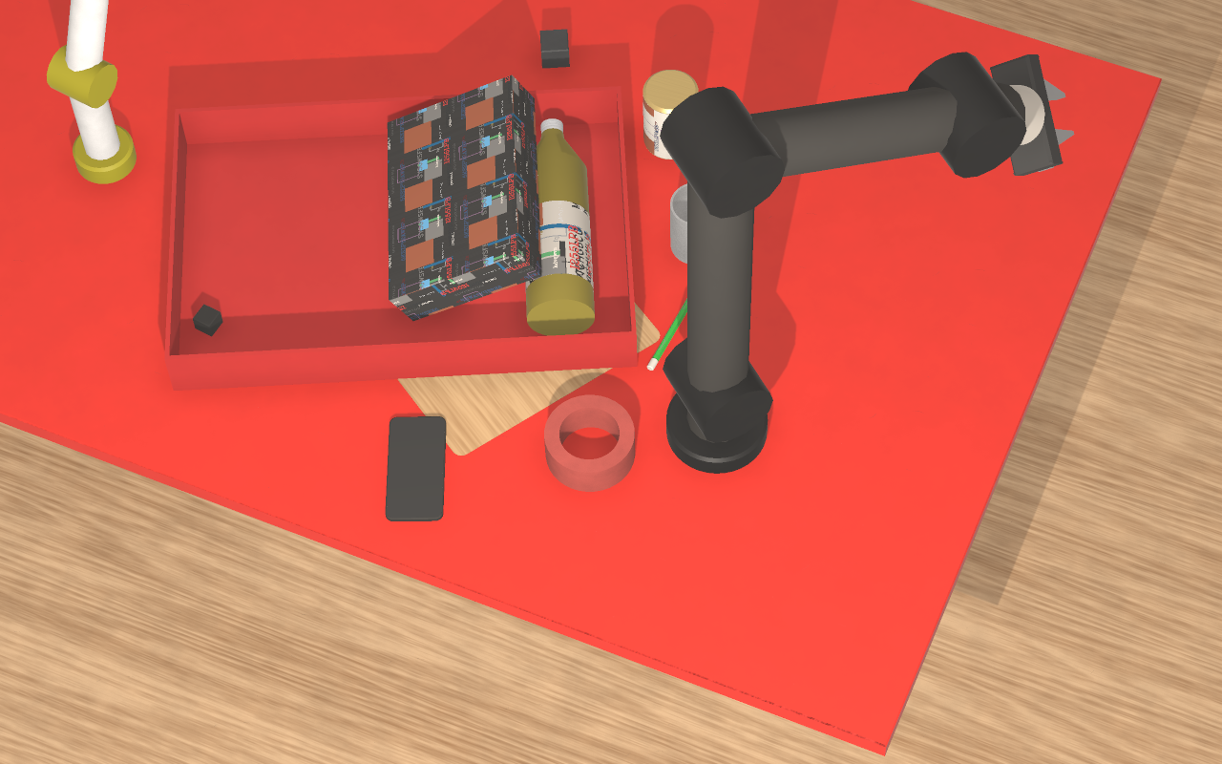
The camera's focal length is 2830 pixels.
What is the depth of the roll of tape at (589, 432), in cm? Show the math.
Real span ≈ 12.3 cm
Endpoints: (589, 395), (589, 491)
Span in pixels = 491 − 395 = 96 px
Depth = focal length × real span / span in pixels = 2830 × 12.3 / 96 = 362.6 cm
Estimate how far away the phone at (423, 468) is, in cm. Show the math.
Real span ≈ 7.1 cm
Endpoints: (387, 467), (443, 469)
Span in pixels = √((443 − 387)² + (469 − 467)²) = 56 px
Depth = focal length × real span / span in pixels = 2830 × 7.1 / 56 = 358.8 cm
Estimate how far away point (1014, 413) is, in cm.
360.8
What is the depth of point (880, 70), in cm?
390.5
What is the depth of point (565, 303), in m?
3.614
